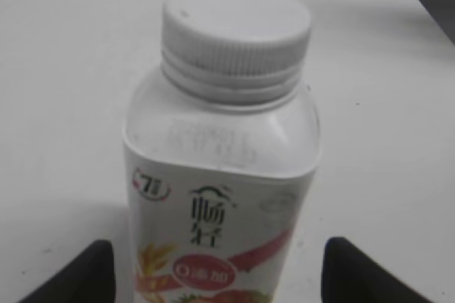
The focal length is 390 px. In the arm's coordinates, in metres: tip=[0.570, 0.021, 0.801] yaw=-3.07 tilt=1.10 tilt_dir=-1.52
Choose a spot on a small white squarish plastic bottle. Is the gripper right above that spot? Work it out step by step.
Small white squarish plastic bottle: at (221, 213)
Going straight down, the gripper lands at: (218, 270)
Gap right in the picture ≈ 0.000 m
Gap up in the picture ≈ 0.007 m
Picture right, in the arm's axes = (cos(yaw), sin(yaw)) = (cos(-3.07), sin(-3.07)) = (-0.997, -0.072)
Picture up, in the arm's axes = (-sin(yaw), cos(yaw)) = (0.072, -0.997)
Move = gap right × picture right + gap up × picture up = 0.000 × (-0.997, -0.072) + 0.007 × (0.072, -0.997) = (0.001, -0.007) m
Goal = tip + move = (0.570, 0.021) + (0.001, -0.007) = (0.571, 0.014) m
Length of the move = √(0.001² + (-0.007)²) = 0.007 m
Lined up (within 0.02 m)? 0.007 < 0.02, so yes
